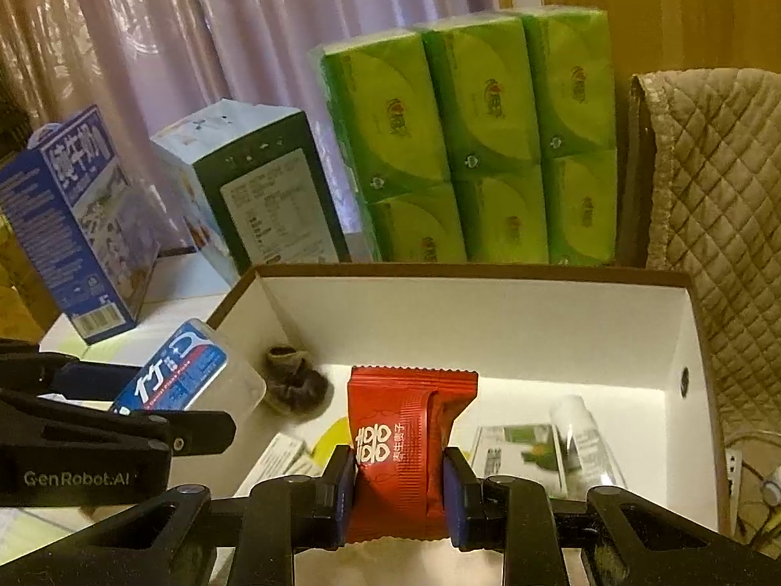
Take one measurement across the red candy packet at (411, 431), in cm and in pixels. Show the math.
Actual size: about 5.2 cm
Edges: (408, 537), (413, 369)
Apparent size = sqrt((413 - 408)^2 + (537 - 369)^2) = 168 px
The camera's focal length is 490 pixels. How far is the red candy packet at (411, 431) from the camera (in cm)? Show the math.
Depth = focal length * actual size / apparent size = 490 * 5.2 / 168 = 15.2 cm
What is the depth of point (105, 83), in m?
1.287
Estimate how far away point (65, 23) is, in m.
1.112
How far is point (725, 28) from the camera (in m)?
0.352
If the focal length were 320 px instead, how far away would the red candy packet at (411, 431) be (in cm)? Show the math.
Depth = focal length * actual size / apparent size = 320 * 5.2 / 168 = 9.9 cm
